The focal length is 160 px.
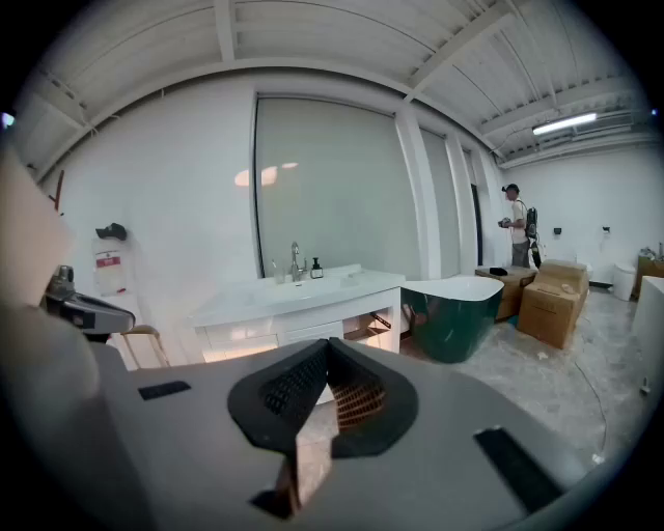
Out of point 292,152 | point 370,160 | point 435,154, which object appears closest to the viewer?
point 292,152

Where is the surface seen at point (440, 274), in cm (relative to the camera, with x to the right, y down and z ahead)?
(123.3, 12.5, 159.7)

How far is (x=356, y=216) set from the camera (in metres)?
1.38

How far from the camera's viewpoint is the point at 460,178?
5.959 feet

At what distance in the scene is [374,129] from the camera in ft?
4.66

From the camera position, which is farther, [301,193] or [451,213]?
[451,213]

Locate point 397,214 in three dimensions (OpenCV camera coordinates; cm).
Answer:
(67.6, -51.8, 153.1)

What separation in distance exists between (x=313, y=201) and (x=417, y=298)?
1089 mm

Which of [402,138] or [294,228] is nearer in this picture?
[294,228]

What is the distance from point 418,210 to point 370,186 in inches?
24.24

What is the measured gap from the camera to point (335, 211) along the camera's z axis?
1.31m

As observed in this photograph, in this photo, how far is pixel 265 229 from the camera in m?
1.13

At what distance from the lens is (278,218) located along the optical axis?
45.76 inches

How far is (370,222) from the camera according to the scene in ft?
4.68

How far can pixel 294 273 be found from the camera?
1008 mm

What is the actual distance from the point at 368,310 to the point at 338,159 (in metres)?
1.34

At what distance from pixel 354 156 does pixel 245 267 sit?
139.1cm

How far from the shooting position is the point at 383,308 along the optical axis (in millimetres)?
837

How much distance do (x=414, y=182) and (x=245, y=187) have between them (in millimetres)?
1677

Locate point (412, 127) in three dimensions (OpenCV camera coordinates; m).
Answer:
(0.946, -1.636, 1.398)

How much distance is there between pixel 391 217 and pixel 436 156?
1.42 m

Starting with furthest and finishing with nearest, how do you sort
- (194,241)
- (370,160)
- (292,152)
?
(370,160)
(292,152)
(194,241)

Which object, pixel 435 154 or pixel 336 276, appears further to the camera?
pixel 435 154
